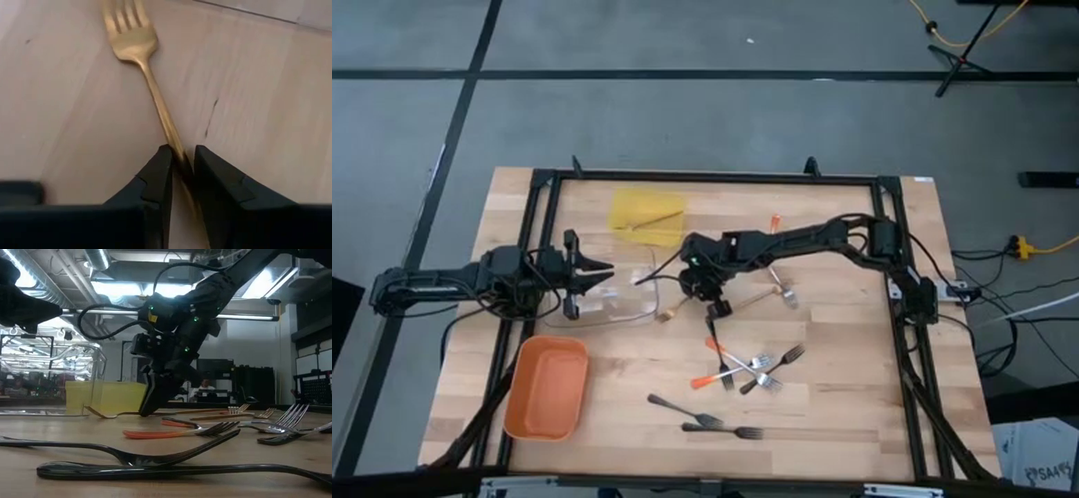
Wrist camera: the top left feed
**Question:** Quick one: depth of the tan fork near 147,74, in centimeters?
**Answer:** I'd say 9.6 centimeters.

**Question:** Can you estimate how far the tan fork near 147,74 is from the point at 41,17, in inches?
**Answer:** 2.2 inches or so.

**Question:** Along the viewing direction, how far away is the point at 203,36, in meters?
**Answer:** 0.101 meters, roughly.

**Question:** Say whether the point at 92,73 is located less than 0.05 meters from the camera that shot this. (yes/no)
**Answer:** No.

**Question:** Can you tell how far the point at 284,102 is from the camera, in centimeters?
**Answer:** The camera is 10.0 centimeters from the point at 284,102.

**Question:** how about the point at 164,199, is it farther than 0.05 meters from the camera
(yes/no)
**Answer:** Yes.

